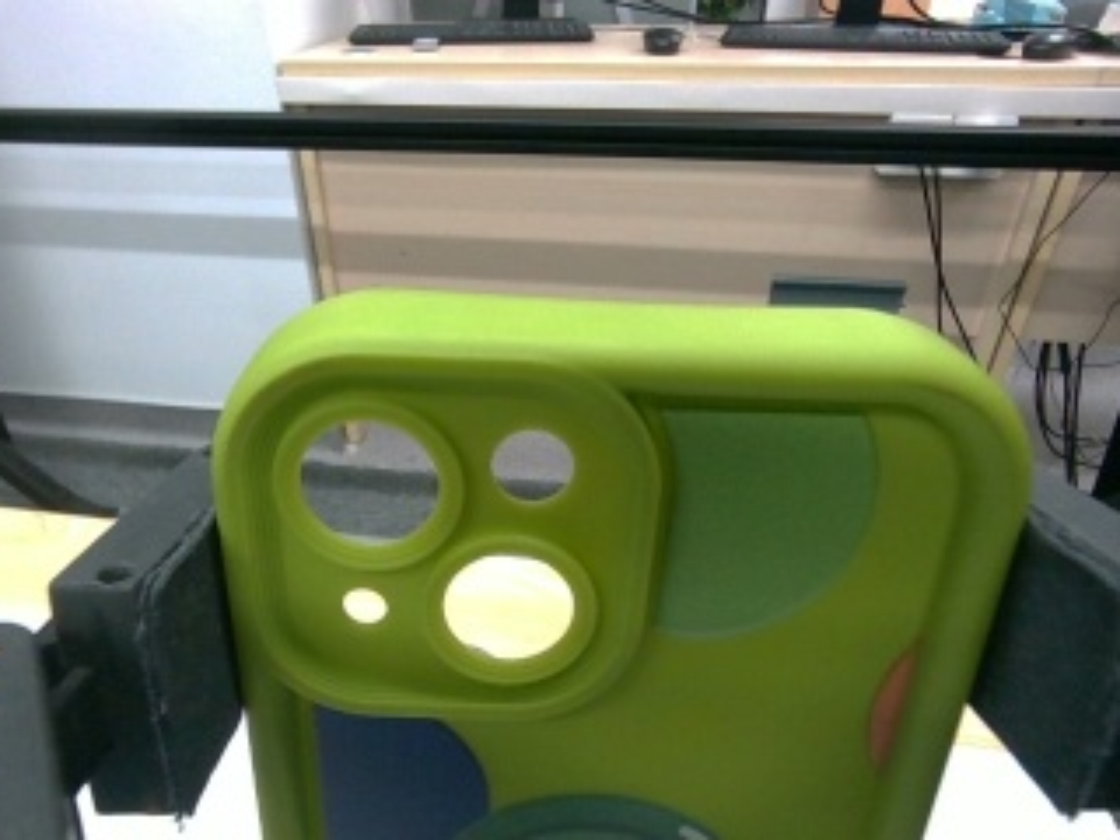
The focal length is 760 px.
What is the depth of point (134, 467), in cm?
155.7
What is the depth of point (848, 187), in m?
1.17
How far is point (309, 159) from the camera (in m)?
1.30
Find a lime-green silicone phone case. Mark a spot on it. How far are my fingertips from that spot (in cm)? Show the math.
Where the fingertips would meet: pixel (582, 477), depth ≈ 11.2 cm
Lime-green silicone phone case: pixel (775, 533), depth ≈ 7.5 cm
Forward = object depth - fingertip depth = 7.5 - 11.2 = -3.7 cm
Right of the fingertips ≈ 1.6 cm
Down from the fingertips ≈ 0.3 cm
Total distance = sqrt(forward^2 + right^2 + down^2) = sqrt((-3.7)^2 + 1.6^2 + 0.3^2) = 4.0 cm
